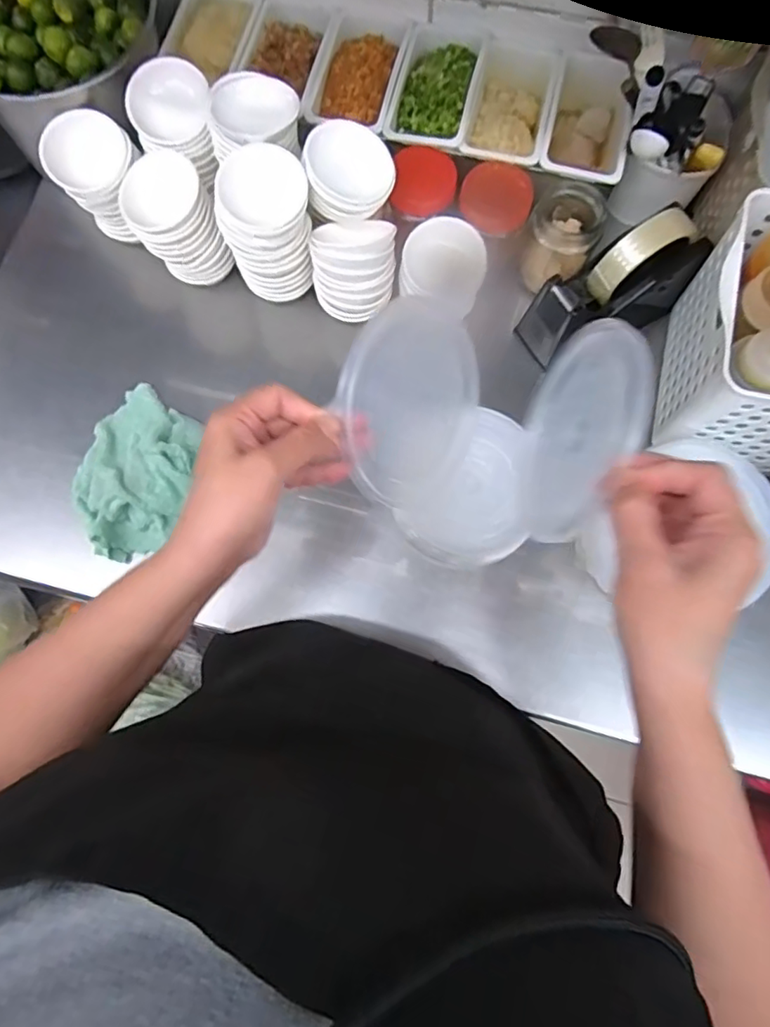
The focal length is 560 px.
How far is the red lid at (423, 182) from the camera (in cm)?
49.9
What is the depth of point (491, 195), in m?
0.499
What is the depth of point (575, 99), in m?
0.504
